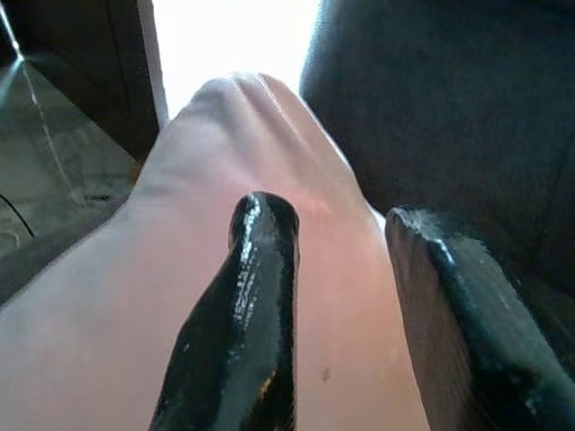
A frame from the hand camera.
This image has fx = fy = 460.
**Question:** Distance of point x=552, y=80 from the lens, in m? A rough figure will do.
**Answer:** 0.34

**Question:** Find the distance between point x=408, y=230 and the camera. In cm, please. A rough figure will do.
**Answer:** 8

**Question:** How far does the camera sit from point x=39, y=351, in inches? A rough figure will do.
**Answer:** 7

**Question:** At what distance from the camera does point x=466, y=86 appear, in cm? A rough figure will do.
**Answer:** 37

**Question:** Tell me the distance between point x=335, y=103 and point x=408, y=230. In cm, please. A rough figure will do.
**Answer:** 38

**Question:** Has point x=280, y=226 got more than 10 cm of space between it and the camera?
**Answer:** no

